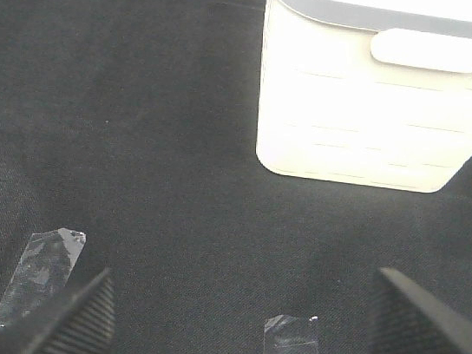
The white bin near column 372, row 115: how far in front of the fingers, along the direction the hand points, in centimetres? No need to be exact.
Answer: 28cm
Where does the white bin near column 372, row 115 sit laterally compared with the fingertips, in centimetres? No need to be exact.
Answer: 12cm to the right
